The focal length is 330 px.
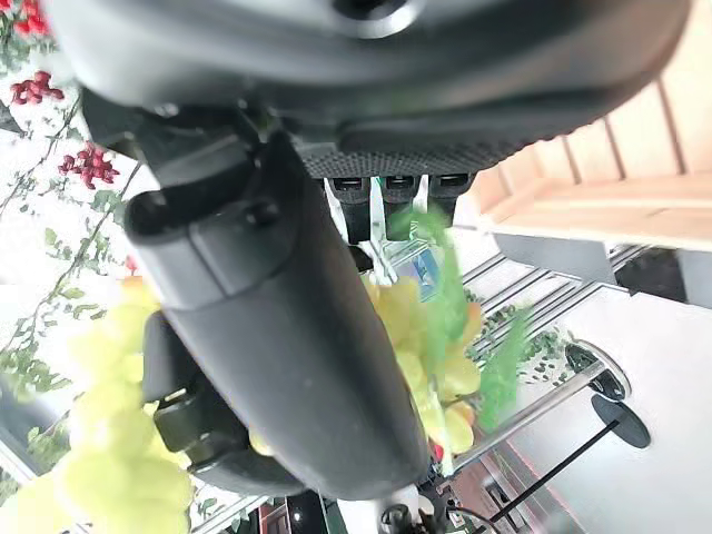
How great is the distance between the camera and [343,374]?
0.077 meters

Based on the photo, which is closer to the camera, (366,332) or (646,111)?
(366,332)

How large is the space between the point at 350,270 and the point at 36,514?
0.212m

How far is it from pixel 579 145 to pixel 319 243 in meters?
0.514

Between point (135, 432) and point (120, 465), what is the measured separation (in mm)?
14

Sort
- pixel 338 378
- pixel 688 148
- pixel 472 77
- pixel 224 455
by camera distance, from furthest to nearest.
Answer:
pixel 688 148 > pixel 224 455 > pixel 338 378 > pixel 472 77

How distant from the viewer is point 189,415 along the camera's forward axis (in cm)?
15.1

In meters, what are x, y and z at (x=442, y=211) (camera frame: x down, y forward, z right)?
(-0.031, 0.155, 0.042)

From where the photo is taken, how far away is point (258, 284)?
0.203ft

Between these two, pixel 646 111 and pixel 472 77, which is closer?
pixel 472 77

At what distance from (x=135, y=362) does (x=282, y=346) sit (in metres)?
0.128

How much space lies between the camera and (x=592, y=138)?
422 mm

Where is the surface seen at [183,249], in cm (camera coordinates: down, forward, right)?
(-0.5, 5.7, -2.9)

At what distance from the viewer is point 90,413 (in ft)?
0.497

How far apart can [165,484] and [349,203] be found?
0.152 metres

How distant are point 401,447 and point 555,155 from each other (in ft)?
1.756

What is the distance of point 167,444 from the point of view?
152mm

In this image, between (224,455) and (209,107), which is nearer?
(209,107)

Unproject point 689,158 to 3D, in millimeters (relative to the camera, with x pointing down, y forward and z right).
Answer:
(-122, 335, 344)

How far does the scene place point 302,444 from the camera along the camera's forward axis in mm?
81

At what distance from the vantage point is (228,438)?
0.156m

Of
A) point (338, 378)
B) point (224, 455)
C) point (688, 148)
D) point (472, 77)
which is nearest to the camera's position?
point (472, 77)

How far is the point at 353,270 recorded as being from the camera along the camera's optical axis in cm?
7.6
